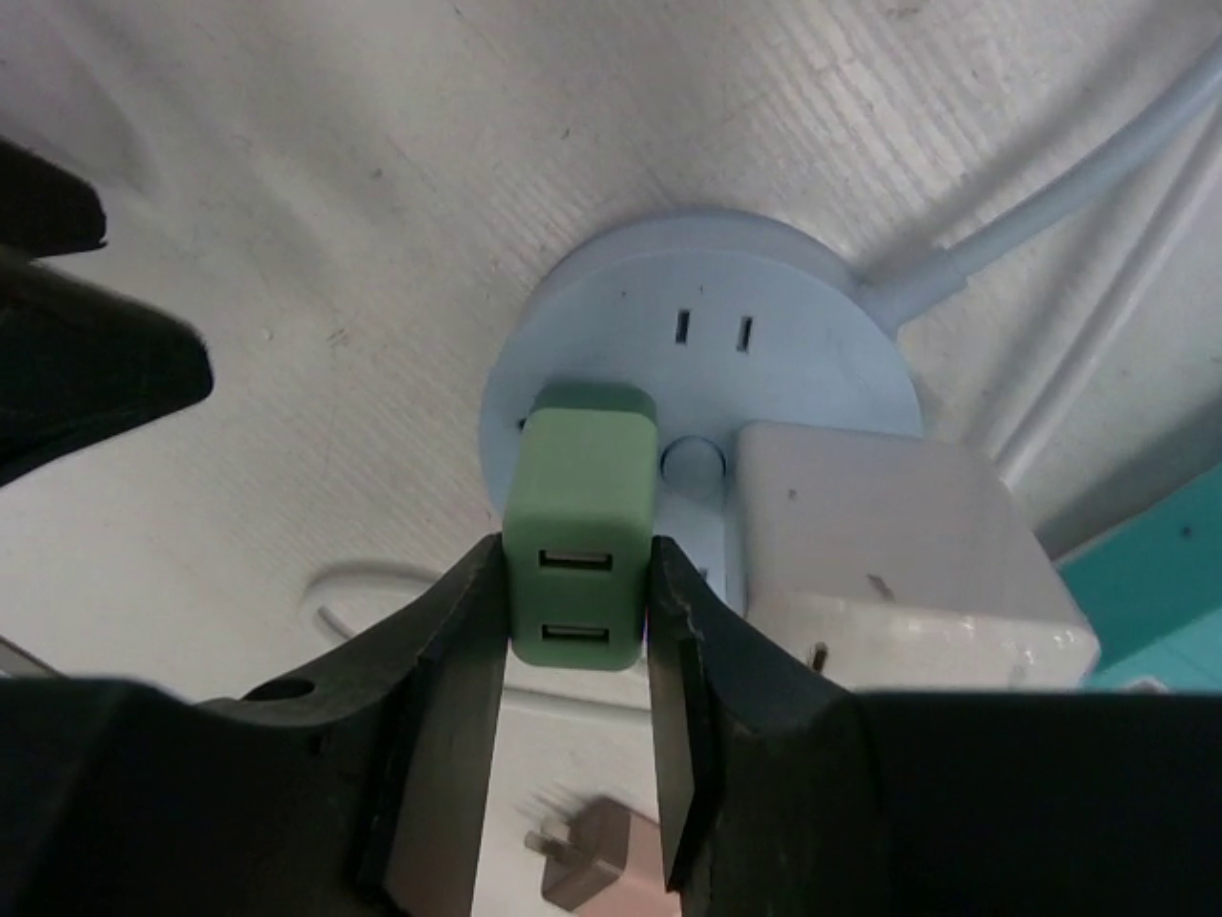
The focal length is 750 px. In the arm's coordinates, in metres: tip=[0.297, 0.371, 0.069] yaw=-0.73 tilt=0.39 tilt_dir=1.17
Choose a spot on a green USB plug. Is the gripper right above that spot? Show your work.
Green USB plug: pixel (577, 526)
Going straight down, the gripper lands at: (580, 552)
Error right in the picture: about 0.002 m
Error up in the picture: about 0.017 m
Picture right, in the arm's axes = (cos(yaw), sin(yaw)) = (cos(-0.73), sin(-0.73)) = (0.745, -0.667)
Picture up, in the arm's axes = (-sin(yaw), cos(yaw)) = (0.667, 0.745)
Move = error right * picture right + error up * picture up = 0.002 * (0.745, -0.667) + 0.017 * (0.667, 0.745) = (0.013, 0.011) m
Target = tip + move = (0.297, 0.371) + (0.013, 0.011) = (0.310, 0.382) m
Length of the move = sqrt(0.013^2 + 0.011^2) = 0.017 m
Lined up (within 0.02 m)? 0.017 < 0.02, so yes
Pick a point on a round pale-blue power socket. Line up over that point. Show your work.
Round pale-blue power socket: pixel (764, 308)
Going straight down, the gripper lands at: (580, 552)
Error right in the picture: about 0.033 m
Error up in the picture: about 0.043 m
Picture right, in the arm's axes = (cos(yaw), sin(yaw)) = (cos(-0.73), sin(-0.73)) = (0.745, -0.667)
Picture up, in the arm's axes = (-sin(yaw), cos(yaw)) = (0.667, 0.745)
Move = error right * picture right + error up * picture up = 0.033 * (0.745, -0.667) + 0.043 * (0.667, 0.745) = (0.053, 0.010) m
Target = tip + move = (0.297, 0.371) + (0.053, 0.010) = (0.350, 0.381) m
Length of the move = sqrt(0.053^2 + 0.010^2) = 0.054 m
Lined up before moving (within 0.02 m)? 0.054 >= 0.02, so no
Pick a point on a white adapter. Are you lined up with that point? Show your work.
White adapter: pixel (898, 554)
Going straight down, the gripper lands at: (580, 552)
Error right in the picture: about 0.057 m
Error up in the picture: about 0.013 m
Picture right, in the arm's axes = (cos(yaw), sin(yaw)) = (cos(-0.73), sin(-0.73)) = (0.745, -0.667)
Picture up, in the arm's axes = (-sin(yaw), cos(yaw)) = (0.667, 0.745)
Move = error right * picture right + error up * picture up = 0.057 * (0.745, -0.667) + 0.013 * (0.667, 0.745) = (0.051, -0.028) m
Target = tip + move = (0.297, 0.371) + (0.051, -0.028) = (0.348, 0.343) m
Length of the move = sqrt(0.051^2 + (-0.028)^2) = 0.058 m
Lined up (within 0.02 m)? 0.058 >= 0.02, so no
